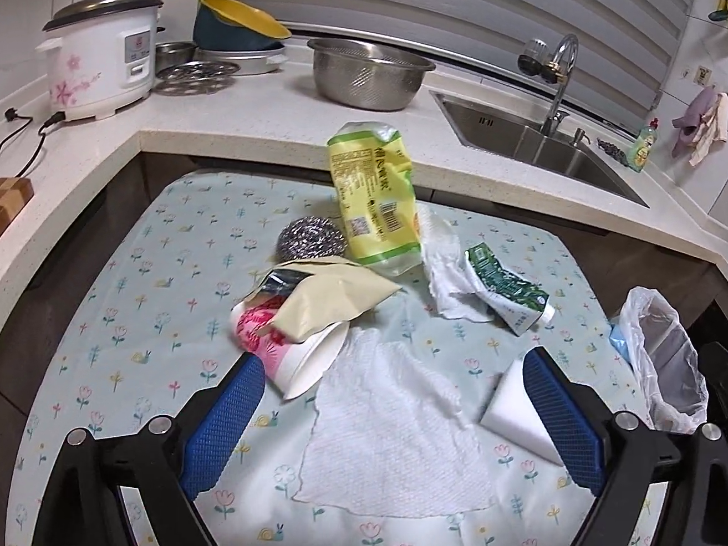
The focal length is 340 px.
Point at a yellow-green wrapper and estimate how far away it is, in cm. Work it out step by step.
Position in the image: (373, 204)
Endpoints: (338, 205), (414, 192)
Size in the image = √((414 − 338)² + (205 − 192)²) = 77 px
Physical size ≈ 8.4 cm
Depth = focal length × physical size / size in the image = 340 × 8.4 / 77 = 37.1 cm
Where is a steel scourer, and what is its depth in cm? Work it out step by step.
Position in the image: (310, 239)
Endpoints: (277, 241), (343, 234)
Size in the image = √((343 − 277)² + (241 − 234)²) = 66 px
Physical size ≈ 7.4 cm
Depth = focal length × physical size / size in the image = 340 × 7.4 / 66 = 38.1 cm
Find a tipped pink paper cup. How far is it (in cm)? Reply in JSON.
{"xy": [284, 348], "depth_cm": 25.0}
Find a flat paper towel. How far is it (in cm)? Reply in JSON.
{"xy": [395, 443], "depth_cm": 25.2}
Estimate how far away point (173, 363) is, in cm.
25.3
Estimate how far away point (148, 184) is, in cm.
48.9
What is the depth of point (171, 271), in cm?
33.0
